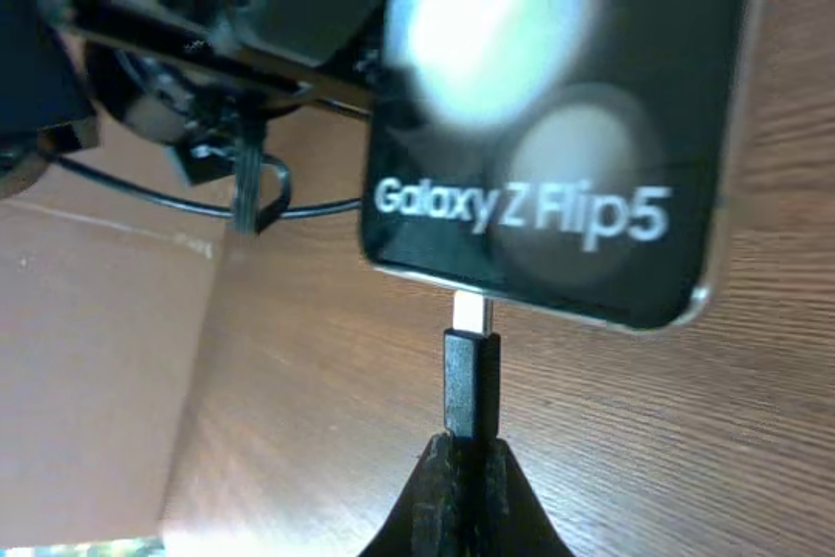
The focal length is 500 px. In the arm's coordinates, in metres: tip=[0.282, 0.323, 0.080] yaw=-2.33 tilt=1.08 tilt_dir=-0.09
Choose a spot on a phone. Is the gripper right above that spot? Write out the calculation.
Phone: pixel (560, 105)
Spot straight below the gripper: (709, 457)
Gap right in the picture ≈ 0.037 m, after correcting for the viewing angle (in raw pixels, the point is left of the landing spot)
Gap up in the picture ≈ 0.050 m
Picture right, in the arm's axes = (cos(yaw), sin(yaw)) = (cos(-2.33), sin(-2.33)) = (-0.688, -0.725)
Picture up, in the arm's axes = (-sin(yaw), cos(yaw)) = (0.725, -0.688)
Move = gap right × picture right + gap up × picture up = 0.037 × (-0.688, -0.725) + 0.050 × (0.725, -0.688) = (0.011, -0.061) m
New position = tip + move = (0.282, 0.323) + (0.011, -0.061) = (0.293, 0.262) m
Distance to move = √(0.011² + (-0.061)²) = 0.062 m
Lined up (within 0.02 m)? 0.062 ≥ 0.02, so no
